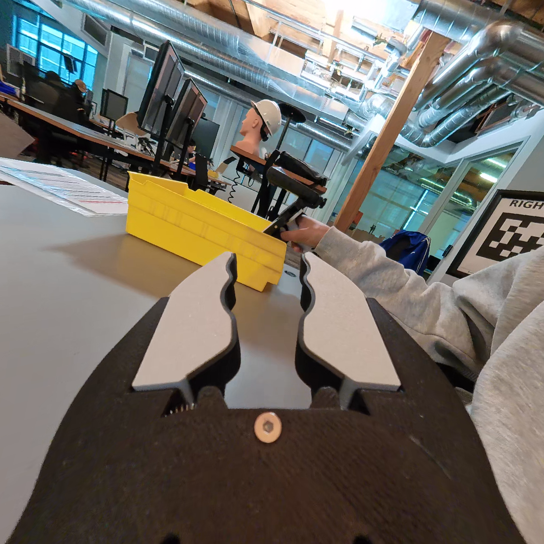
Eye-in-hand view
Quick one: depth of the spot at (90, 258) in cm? The depth is 29.6 centimeters.
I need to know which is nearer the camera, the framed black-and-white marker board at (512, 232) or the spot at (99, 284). It looks like the spot at (99, 284) is nearer.
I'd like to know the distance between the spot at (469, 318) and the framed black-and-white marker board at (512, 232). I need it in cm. My estimate is 54.1 centimeters.
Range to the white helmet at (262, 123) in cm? 159.6 centimeters from the camera.
